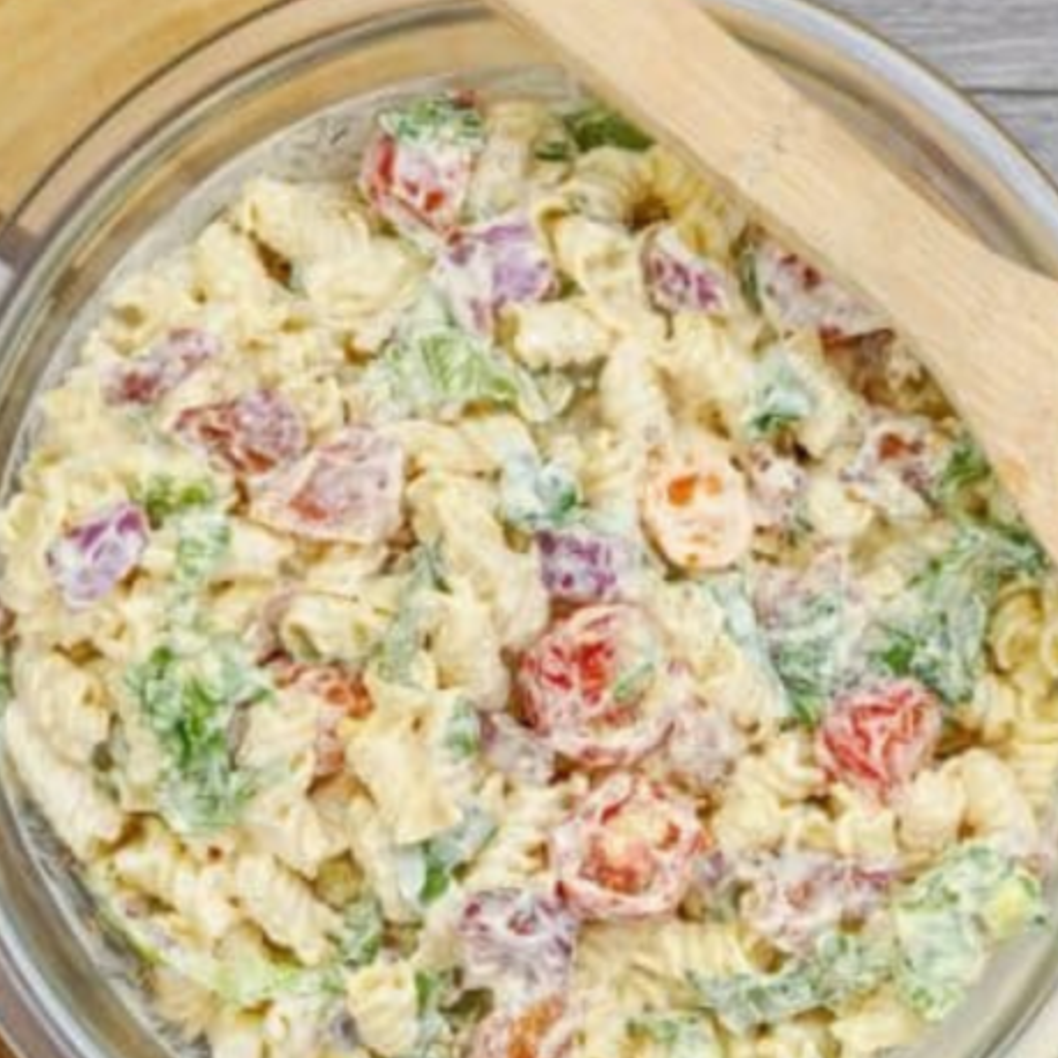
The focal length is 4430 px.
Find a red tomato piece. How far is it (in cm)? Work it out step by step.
Pixel: (595, 685)
Endpoints: (593, 764), (598, 605)
Apparent size = sqrt((598 - 593)**2 + (764 - 605)**2) = 159 px
True size ~ 2.7 cm
Depth = focal length * true size / apparent size = 4430 * 2.7 / 159 = 75.2 cm
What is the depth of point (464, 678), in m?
0.765
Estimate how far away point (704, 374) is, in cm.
77.8
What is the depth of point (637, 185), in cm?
80.0
